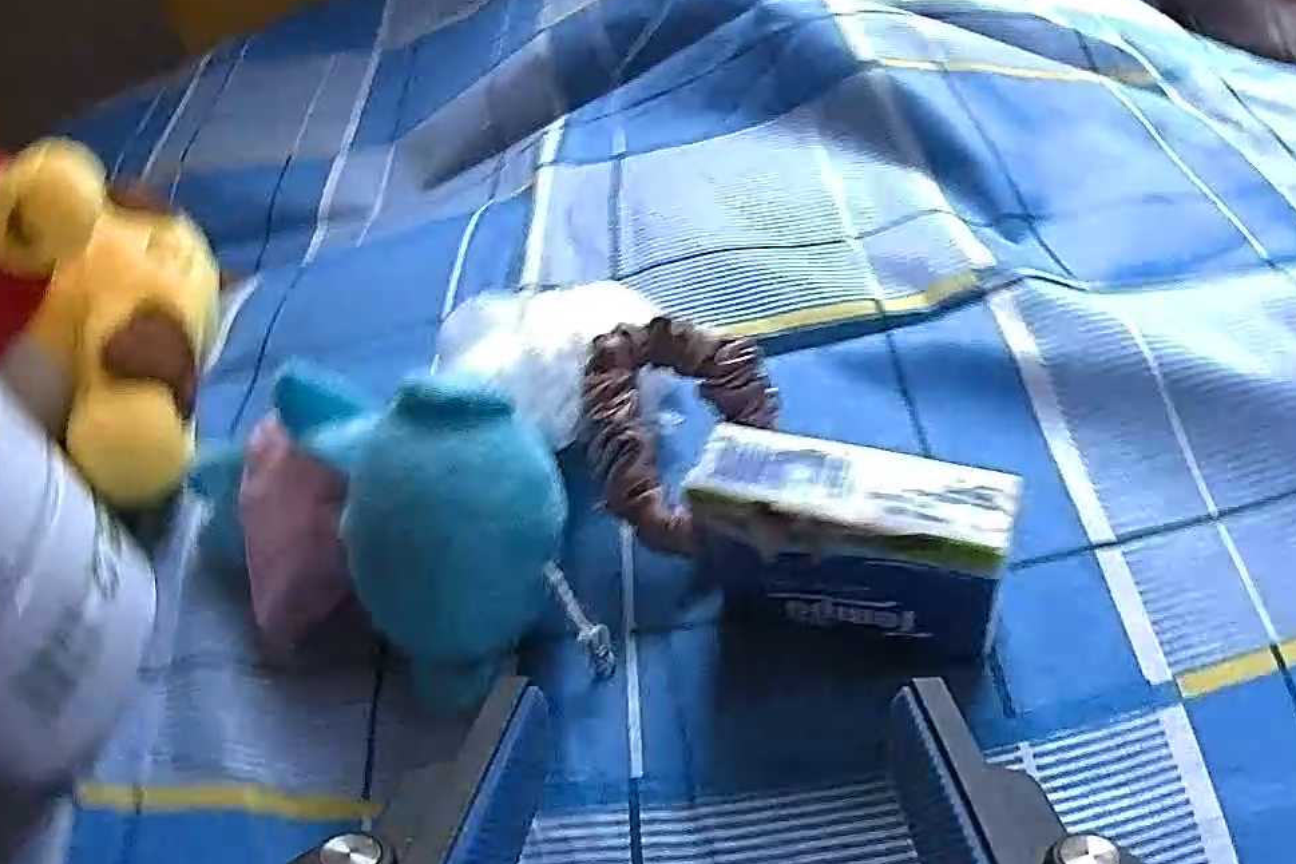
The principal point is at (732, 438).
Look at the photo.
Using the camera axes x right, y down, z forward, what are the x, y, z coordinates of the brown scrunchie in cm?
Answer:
(0.2, -3.0, 22.5)
